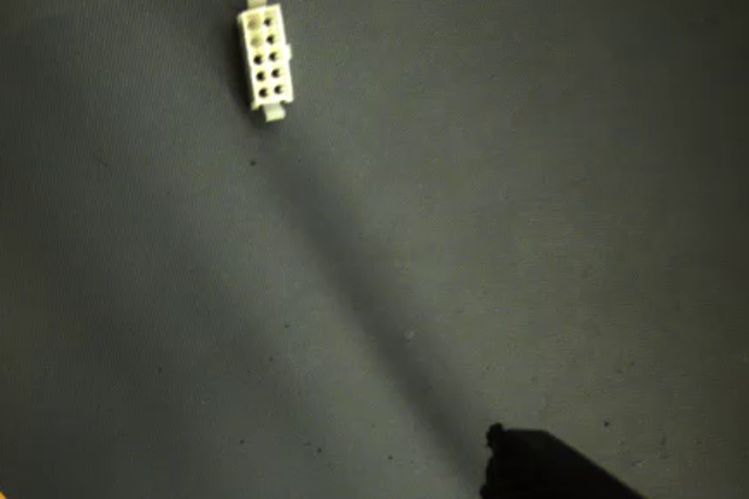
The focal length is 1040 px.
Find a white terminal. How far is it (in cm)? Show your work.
Pixel: (268, 54)
Edges: (246, 59), (290, 53)
Apparent size = √((290 − 246)² + (59 − 53)²) = 44 px
Actual size ≈ 1.1 cm
Distance = focal length × actual size ÷ apparent size = 1040 × 1.1 ÷ 44 = 26.0 cm
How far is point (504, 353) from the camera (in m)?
0.285
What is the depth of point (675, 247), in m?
0.276
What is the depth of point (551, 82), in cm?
26.6
